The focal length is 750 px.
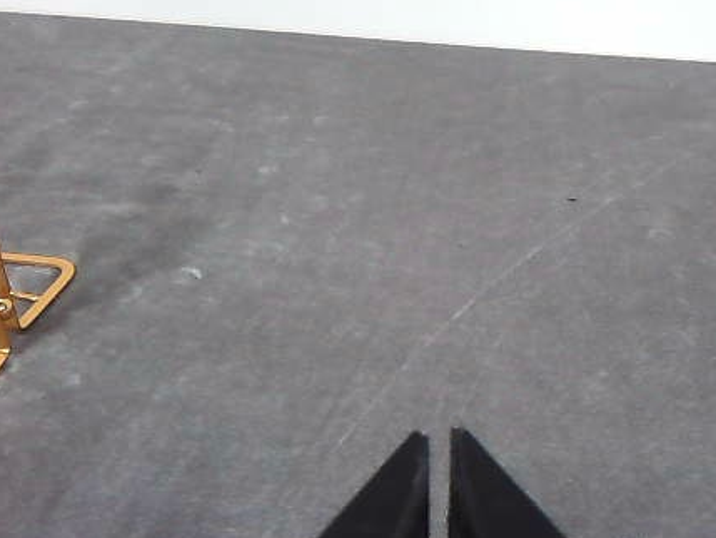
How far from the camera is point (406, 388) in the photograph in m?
0.308

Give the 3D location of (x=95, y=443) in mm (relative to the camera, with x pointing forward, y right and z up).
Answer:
(285, -94, -64)

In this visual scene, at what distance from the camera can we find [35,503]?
0.263 metres

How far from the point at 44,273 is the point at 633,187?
33.5cm

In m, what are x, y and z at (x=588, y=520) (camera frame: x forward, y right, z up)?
(0.251, 0.079, -0.086)

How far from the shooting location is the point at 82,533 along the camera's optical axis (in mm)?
253

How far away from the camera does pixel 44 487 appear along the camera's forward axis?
0.269 m

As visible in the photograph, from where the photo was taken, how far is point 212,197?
1.452 ft

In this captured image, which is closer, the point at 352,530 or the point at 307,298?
the point at 352,530

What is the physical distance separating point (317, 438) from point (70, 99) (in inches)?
14.98

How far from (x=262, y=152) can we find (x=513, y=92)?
0.222 metres

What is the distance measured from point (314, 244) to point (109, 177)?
0.142 metres

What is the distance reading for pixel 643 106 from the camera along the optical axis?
578mm

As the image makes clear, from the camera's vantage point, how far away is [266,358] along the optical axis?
324 mm

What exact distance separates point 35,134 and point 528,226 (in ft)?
1.052

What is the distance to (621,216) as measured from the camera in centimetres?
42.8

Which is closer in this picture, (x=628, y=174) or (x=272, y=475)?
(x=272, y=475)

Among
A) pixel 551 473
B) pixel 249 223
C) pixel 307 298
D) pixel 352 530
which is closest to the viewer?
pixel 352 530

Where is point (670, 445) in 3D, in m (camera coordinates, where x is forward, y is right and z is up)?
(0.279, 0.120, -0.068)

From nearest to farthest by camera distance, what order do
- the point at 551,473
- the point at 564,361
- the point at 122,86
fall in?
the point at 551,473 < the point at 564,361 < the point at 122,86

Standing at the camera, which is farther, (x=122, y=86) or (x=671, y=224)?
(x=122, y=86)

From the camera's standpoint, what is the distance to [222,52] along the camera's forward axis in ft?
2.156

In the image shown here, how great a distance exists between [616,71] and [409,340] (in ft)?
1.407
